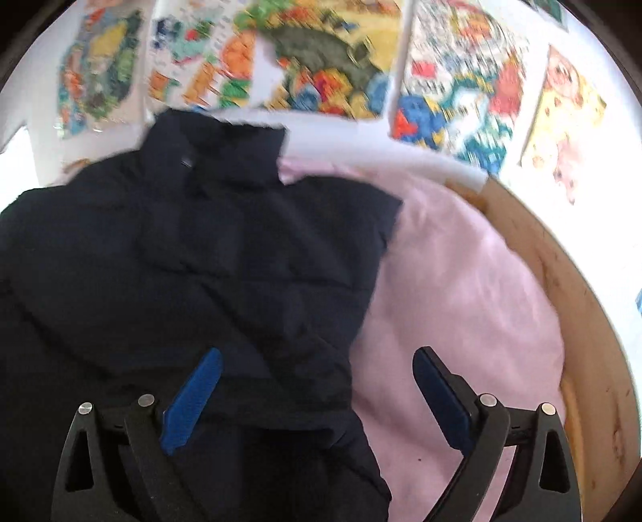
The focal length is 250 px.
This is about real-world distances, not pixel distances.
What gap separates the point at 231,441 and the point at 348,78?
515 mm

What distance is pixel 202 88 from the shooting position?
35.6 cm

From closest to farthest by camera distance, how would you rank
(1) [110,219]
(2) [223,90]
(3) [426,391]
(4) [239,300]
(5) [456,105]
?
(3) [426,391]
(4) [239,300]
(1) [110,219]
(5) [456,105]
(2) [223,90]

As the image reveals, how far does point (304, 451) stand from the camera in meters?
0.120

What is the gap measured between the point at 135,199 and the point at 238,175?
0.155 metres

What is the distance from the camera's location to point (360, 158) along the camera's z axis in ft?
1.440

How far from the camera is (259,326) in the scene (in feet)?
0.541

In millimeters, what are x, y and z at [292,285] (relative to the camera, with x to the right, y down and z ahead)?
(-19, 4, 186)

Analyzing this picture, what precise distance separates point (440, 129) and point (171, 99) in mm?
577

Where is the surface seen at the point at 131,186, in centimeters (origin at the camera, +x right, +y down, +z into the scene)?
(-27.3, -13.7, 26.5)

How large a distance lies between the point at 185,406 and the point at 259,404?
2.80 inches

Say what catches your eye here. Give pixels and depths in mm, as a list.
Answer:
- pink sheet [462, 289]: 177 mm
- large dark navy padded jacket [209, 257]: 212 mm

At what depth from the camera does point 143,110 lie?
0.385 meters

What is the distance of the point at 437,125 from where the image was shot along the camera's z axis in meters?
0.355

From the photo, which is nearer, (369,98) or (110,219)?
(110,219)

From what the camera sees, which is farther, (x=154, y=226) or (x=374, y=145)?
(x=374, y=145)

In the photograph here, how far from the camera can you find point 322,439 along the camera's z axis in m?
0.123

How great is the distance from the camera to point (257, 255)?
0.685ft
